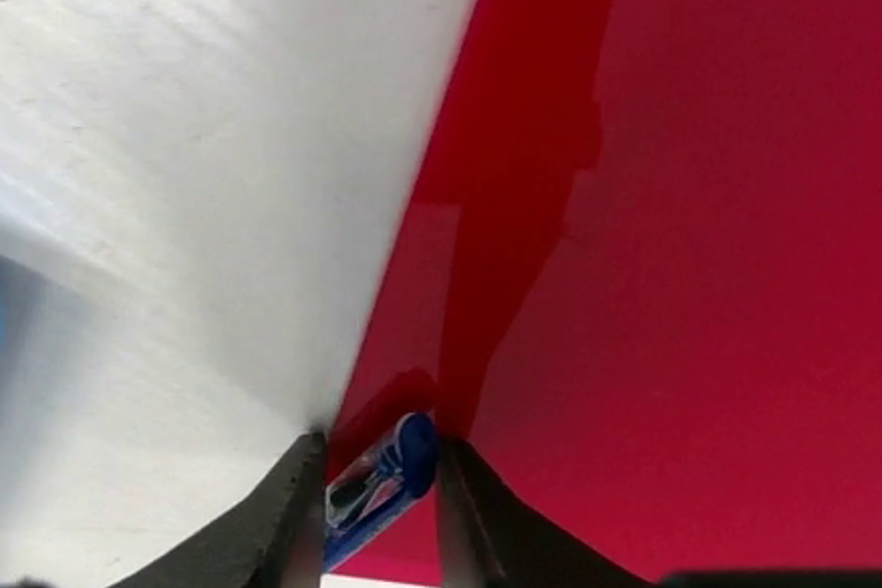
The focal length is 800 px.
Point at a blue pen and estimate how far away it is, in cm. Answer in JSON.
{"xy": [381, 474], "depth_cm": 14.1}
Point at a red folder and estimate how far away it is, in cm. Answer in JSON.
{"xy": [740, 204], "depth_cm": 10.9}
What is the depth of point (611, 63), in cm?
9.5
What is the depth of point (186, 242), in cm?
11.7
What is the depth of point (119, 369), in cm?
13.8
